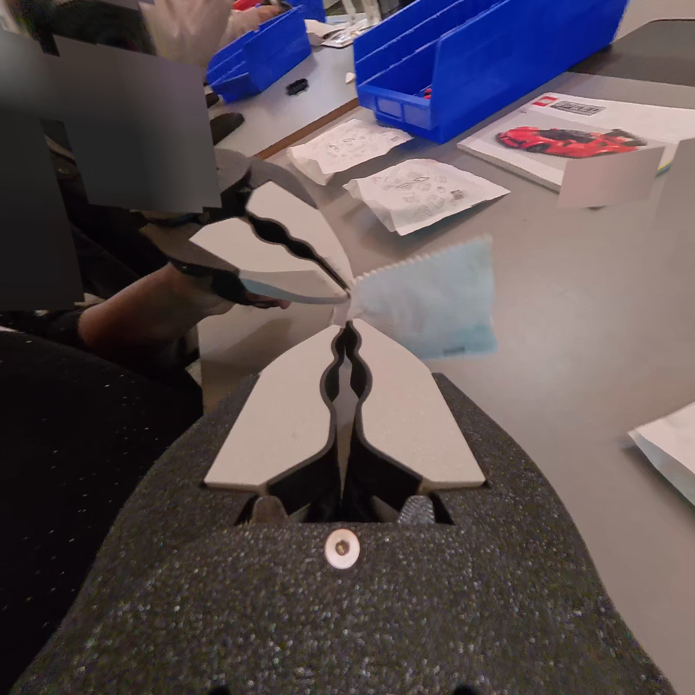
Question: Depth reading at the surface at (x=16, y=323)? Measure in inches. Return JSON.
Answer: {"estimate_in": 9.3}

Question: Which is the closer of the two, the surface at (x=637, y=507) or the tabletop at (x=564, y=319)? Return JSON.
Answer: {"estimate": "surface at (x=637, y=507)"}

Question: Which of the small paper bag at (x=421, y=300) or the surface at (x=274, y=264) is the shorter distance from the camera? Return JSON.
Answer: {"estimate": "small paper bag at (x=421, y=300)"}

